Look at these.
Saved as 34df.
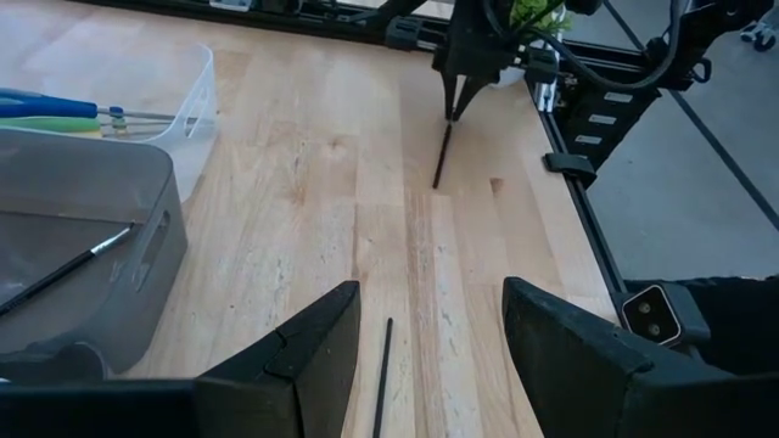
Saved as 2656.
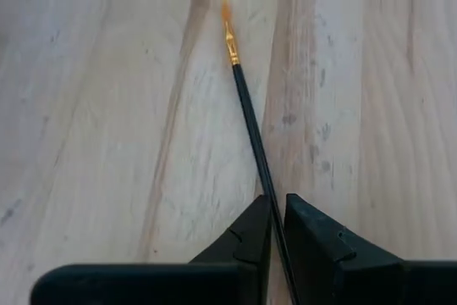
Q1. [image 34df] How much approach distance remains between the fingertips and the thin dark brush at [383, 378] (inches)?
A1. ~4.9 in.

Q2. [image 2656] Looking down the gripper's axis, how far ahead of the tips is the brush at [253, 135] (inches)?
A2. ~1.0 in.

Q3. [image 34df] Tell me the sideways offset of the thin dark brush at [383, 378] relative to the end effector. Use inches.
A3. Left: 0.7 in.

